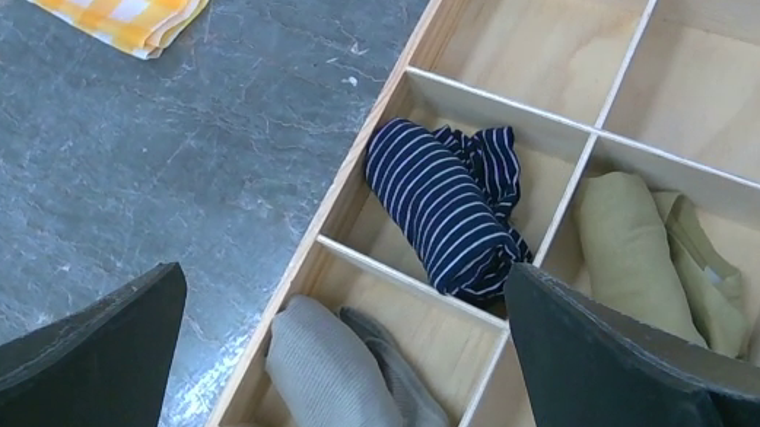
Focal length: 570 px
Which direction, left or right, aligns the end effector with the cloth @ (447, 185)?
Right.
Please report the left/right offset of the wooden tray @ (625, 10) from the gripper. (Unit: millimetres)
Right: 172 mm.
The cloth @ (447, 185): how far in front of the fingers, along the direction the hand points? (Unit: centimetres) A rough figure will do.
Approximately 11 cm.
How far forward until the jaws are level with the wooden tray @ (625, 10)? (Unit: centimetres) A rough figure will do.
Approximately 24 cm.
